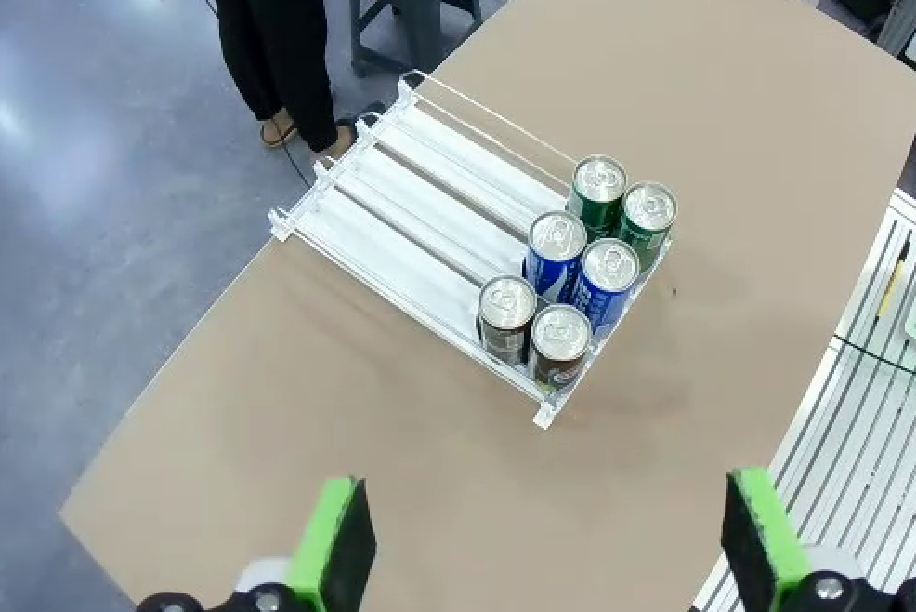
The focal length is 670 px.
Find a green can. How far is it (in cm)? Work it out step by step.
Pixel: (597, 183)
Edge pixels: (571, 192), (622, 203)
Span in the image = sqrt((622 - 571)**2 + (203 - 192)**2) = 52 px
True span ~ 4.8 cm
Depth = focal length * true span / span in the image = 670 * 4.8 / 52 = 61.8 cm
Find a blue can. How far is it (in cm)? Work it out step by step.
Pixel: (556, 233)
Edge pixels: (529, 250), (578, 261)
Span in the image = sqrt((578 - 529)**2 + (261 - 250)**2) = 50 px
True span ~ 4.4 cm
Depth = focal length * true span / span in the image = 670 * 4.4 / 50 = 59.0 cm
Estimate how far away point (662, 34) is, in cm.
89.2
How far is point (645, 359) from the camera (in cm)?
70.0
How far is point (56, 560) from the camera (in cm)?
127.0
